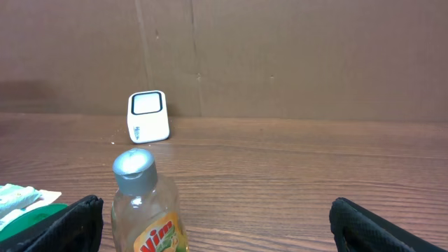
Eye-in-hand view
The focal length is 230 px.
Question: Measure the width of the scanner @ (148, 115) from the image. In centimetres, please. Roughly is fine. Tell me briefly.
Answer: Roughly 9 cm.

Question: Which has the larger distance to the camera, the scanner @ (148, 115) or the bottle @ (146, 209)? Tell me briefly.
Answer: The scanner is more distant.

